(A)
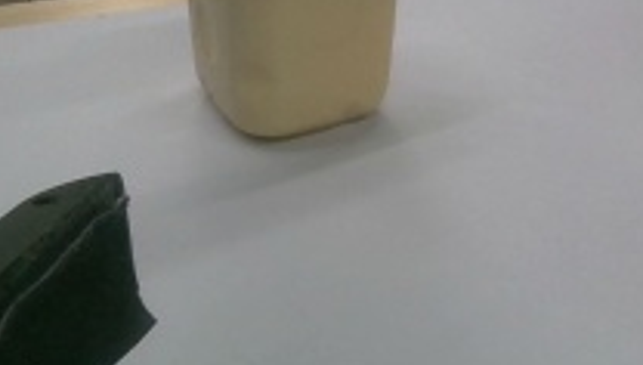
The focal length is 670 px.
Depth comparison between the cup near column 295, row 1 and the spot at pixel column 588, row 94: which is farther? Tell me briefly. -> The spot at pixel column 588, row 94 is further.
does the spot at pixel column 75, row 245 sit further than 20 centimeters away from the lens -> no
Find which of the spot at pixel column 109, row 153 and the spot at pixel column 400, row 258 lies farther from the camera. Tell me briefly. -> The spot at pixel column 109, row 153, it's more distant.
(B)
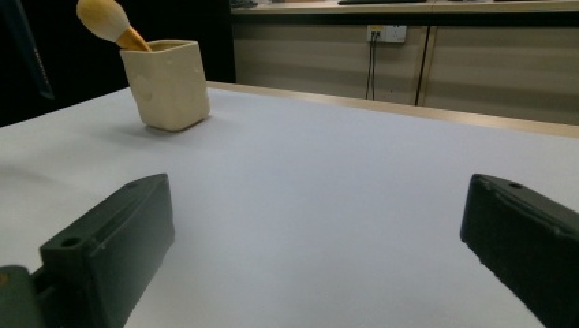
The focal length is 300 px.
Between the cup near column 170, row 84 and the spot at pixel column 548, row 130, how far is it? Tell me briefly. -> They're about 51.1 centimeters apart.
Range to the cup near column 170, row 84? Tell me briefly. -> About 37.8 centimeters.
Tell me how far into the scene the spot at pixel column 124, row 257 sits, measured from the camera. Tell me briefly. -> The spot at pixel column 124, row 257 sits about 6.6 centimeters away.
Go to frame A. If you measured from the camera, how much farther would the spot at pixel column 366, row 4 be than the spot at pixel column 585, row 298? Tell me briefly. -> Around 5.5 centimeters, I think.
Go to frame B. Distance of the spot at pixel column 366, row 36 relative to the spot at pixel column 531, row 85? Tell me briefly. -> ~72.7 centimeters
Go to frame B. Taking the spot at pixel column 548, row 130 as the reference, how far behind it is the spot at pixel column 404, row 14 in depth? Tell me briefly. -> My estimate is 57.0 centimeters.
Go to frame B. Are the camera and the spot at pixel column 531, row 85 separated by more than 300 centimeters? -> no
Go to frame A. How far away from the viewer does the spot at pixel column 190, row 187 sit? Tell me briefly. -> 29.2 centimeters, roughly.
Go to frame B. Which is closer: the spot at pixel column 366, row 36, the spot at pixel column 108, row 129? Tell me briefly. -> Closer: the spot at pixel column 108, row 129
